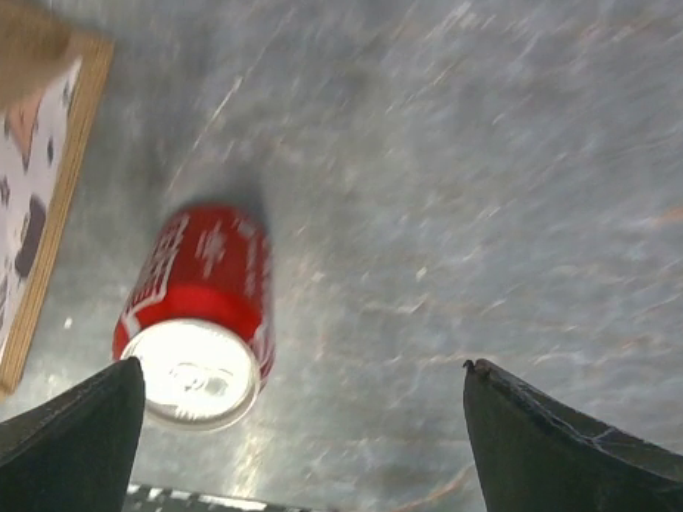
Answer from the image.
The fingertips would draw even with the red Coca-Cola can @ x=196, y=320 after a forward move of 5.0 centimeters.
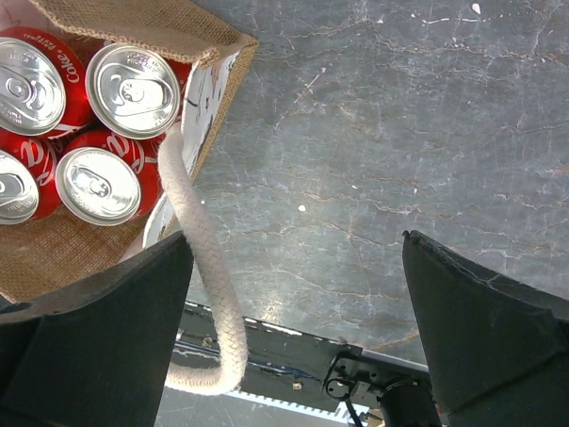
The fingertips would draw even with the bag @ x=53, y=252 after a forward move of 5.6 centimeters.
